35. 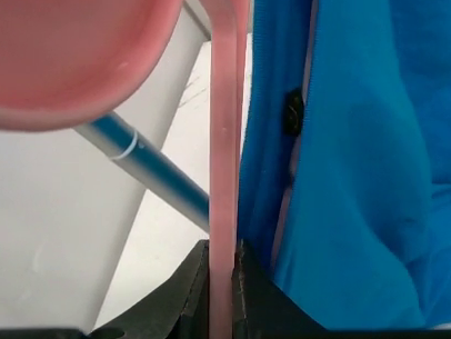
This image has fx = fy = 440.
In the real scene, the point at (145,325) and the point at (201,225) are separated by 244 millimetres, point to point.
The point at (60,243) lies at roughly 505 millimetres from the camera.
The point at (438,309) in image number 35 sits 342 millimetres from the camera.
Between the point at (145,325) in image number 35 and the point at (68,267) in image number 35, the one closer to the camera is the point at (145,325) in image number 35.
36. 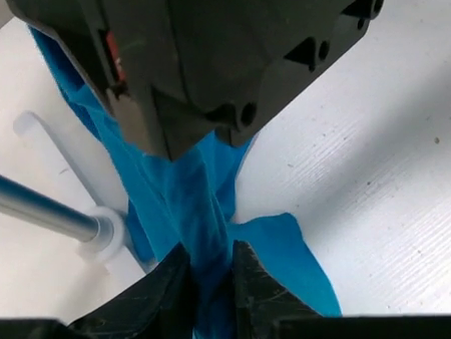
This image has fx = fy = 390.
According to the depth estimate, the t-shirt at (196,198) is 115 millimetres from the camera.
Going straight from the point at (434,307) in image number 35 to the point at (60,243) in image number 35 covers 395 millimetres.
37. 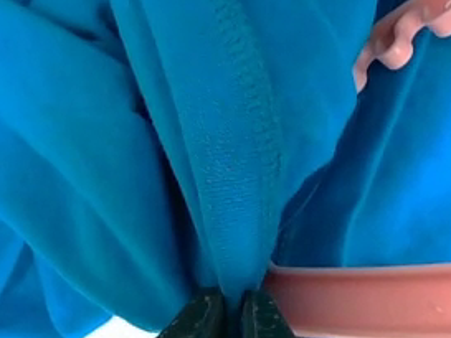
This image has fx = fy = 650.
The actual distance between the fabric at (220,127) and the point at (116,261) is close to 62 millimetres.
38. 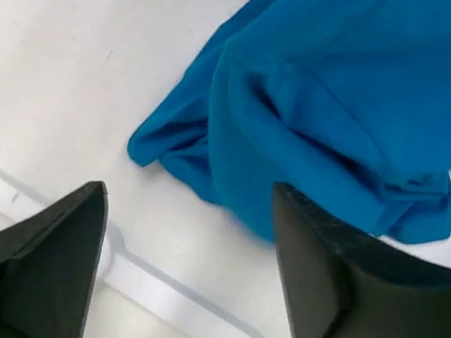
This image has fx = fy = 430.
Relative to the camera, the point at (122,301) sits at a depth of 406 millimetres.
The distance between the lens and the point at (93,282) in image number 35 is 542 millimetres.
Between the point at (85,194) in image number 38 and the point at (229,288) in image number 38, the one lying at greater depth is the point at (229,288) in image number 38.
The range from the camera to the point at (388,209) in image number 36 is 339 millimetres.
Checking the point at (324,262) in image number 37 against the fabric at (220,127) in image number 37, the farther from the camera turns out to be the point at (324,262) in image number 37.
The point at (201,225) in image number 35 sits 320 millimetres from the camera.
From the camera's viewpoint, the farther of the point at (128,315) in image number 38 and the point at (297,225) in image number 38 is the point at (128,315) in image number 38.
